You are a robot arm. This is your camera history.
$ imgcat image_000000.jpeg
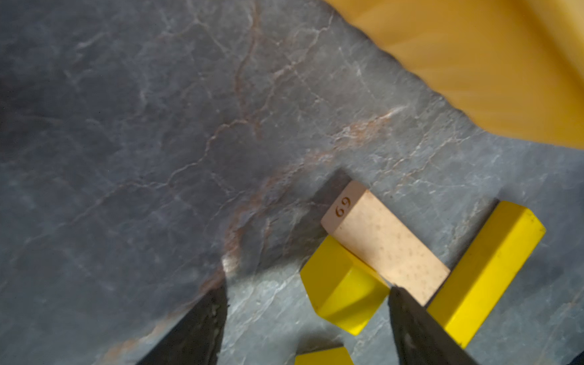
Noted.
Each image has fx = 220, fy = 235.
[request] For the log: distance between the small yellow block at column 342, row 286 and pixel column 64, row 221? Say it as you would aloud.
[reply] Ten centimetres
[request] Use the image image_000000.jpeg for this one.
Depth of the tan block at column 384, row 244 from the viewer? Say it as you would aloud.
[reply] Ten centimetres
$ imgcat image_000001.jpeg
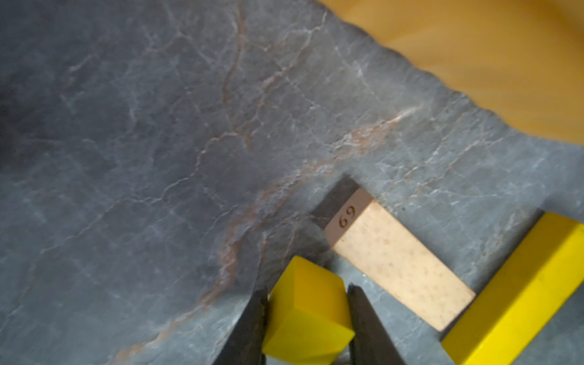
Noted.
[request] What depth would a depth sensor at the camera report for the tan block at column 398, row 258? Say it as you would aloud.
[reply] Nine centimetres
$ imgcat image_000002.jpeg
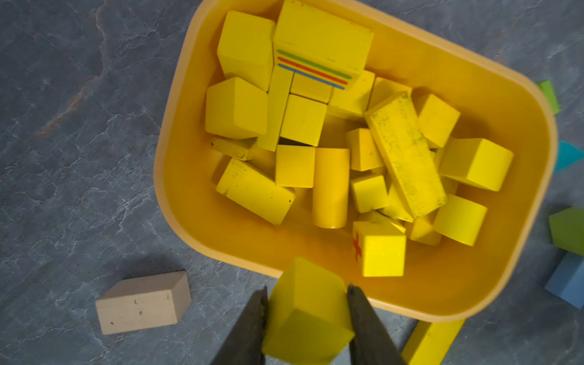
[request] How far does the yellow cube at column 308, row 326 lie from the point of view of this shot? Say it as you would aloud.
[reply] Seven centimetres
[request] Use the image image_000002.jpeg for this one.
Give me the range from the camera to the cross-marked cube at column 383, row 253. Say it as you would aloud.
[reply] Fifteen centimetres
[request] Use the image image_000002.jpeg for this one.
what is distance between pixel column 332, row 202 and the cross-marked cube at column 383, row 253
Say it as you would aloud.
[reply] Five centimetres
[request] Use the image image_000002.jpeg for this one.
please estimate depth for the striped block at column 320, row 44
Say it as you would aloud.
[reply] Thirteen centimetres
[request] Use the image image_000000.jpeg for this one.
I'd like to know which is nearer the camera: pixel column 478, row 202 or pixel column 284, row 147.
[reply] Pixel column 284, row 147
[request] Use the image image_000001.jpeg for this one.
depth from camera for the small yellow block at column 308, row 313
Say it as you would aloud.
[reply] Seven centimetres
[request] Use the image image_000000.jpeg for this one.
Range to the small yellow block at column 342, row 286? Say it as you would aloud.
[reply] Nine centimetres
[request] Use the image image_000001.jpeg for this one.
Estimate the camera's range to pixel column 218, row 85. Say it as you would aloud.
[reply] Eight centimetres
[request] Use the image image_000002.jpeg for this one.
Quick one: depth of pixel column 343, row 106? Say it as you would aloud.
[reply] Sixteen centimetres
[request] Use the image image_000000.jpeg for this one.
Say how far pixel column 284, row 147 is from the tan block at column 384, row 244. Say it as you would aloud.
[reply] Six centimetres
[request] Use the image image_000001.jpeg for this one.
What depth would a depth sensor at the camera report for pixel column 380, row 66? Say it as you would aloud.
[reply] Eight centimetres
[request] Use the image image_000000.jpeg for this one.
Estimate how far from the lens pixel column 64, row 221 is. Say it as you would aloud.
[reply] Eight centimetres
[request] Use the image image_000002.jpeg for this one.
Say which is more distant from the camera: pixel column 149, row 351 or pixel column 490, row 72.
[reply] Pixel column 149, row 351
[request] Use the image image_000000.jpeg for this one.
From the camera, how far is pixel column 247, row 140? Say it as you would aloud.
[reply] Nine centimetres
